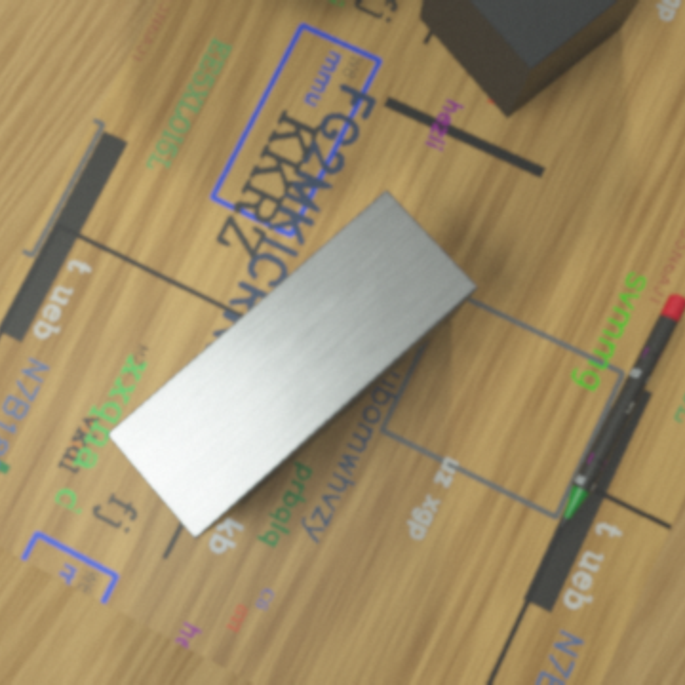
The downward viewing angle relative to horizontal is 83 deg.
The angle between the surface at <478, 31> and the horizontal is 90 deg.
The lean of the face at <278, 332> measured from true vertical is 90 deg.
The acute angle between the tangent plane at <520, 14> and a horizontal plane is 0 deg.
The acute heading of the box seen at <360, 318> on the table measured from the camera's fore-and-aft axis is 52 deg.
